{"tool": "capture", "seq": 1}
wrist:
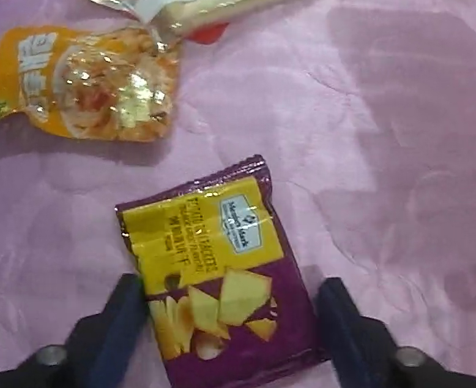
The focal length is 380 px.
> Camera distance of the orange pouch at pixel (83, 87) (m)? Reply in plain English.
About 0.137 m from the camera.
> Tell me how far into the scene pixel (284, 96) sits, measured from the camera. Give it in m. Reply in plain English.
Its depth is about 0.151 m.
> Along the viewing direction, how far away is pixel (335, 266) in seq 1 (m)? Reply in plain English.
I'd say 0.130 m.
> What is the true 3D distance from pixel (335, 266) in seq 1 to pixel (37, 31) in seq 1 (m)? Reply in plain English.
Around 0.163 m.
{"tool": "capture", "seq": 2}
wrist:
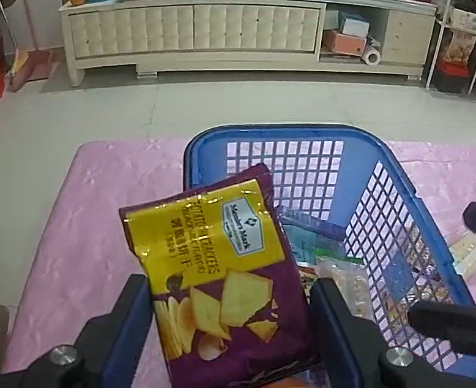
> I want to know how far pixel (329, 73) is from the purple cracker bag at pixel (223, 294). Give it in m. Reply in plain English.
Estimated: 1.705 m.
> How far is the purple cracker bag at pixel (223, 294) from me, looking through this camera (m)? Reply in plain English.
Somewhere near 0.117 m.
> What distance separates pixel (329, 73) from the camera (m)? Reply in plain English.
1.656 m or so.
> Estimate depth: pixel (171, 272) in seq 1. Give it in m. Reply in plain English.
Close to 0.120 m.
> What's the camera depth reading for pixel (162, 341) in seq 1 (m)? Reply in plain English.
0.113 m.
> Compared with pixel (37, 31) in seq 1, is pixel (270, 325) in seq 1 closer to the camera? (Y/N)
Y
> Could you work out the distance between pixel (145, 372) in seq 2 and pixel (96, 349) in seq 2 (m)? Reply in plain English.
It comes to 0.234 m.
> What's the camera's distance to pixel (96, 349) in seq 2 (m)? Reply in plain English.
Roughly 0.081 m.
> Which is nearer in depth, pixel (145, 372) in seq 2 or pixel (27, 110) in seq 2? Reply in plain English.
Pretty sure it's pixel (145, 372) in seq 2.
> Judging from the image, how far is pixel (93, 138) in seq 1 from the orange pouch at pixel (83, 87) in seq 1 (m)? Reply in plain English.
Around 0.024 m, point to point.
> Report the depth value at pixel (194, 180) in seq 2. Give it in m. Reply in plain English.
0.288 m, roughly.
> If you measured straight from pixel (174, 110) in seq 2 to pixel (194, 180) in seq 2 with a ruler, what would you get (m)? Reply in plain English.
About 1.159 m apart.
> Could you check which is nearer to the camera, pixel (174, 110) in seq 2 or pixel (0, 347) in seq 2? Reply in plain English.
I'd say pixel (0, 347) in seq 2.
